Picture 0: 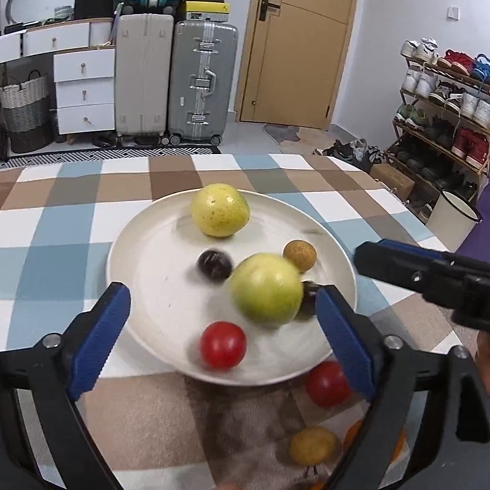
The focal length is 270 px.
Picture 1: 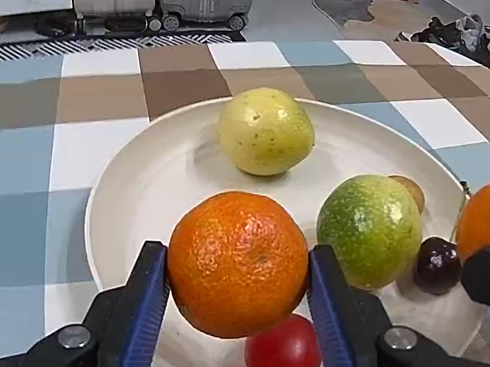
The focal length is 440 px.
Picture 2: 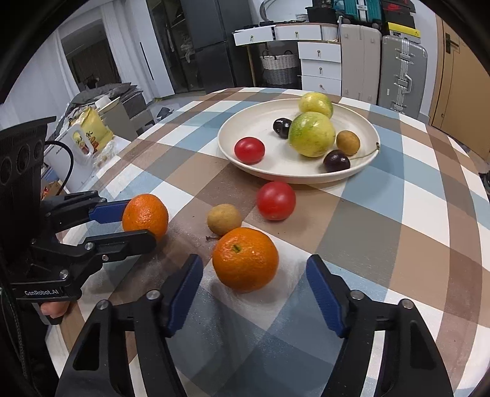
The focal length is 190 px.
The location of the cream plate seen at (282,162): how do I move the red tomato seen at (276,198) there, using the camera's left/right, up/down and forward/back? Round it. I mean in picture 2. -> Right: 1 centimetre; up: 4 centimetres; forward: 6 centimetres
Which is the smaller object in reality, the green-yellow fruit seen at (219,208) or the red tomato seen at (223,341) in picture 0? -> The red tomato
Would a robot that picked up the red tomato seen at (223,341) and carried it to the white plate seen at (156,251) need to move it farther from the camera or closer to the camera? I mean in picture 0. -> Farther
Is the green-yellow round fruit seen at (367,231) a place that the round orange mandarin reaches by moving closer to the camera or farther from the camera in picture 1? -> Farther
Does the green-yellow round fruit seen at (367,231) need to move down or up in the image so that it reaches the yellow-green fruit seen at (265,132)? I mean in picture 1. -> Up
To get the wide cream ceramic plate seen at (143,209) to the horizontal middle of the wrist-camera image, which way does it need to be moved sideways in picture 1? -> Right
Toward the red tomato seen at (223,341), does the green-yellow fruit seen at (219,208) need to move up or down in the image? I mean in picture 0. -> Down
